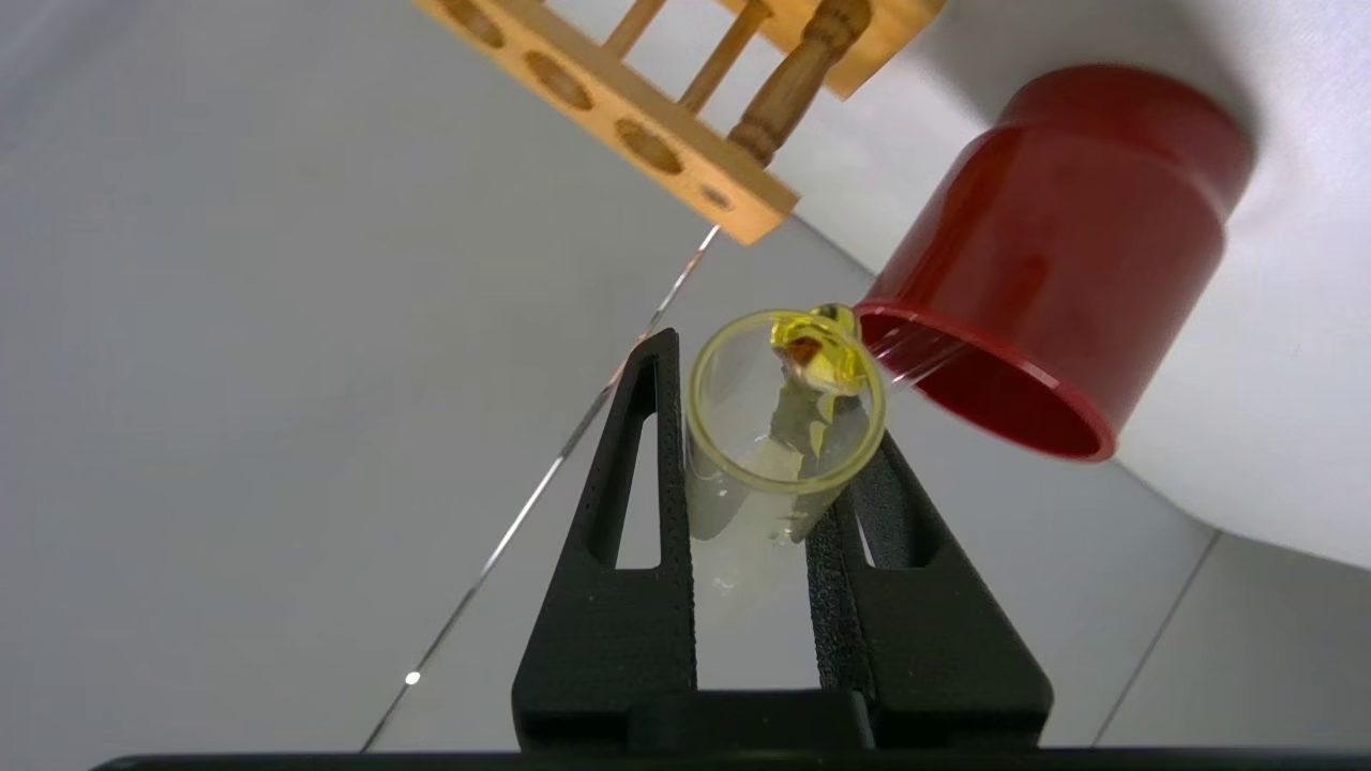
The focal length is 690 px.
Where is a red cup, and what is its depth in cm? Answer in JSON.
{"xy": [1054, 260], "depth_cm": 17.3}
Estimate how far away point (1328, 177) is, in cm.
18.2
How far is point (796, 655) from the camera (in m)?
0.43
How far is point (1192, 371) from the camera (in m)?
0.31
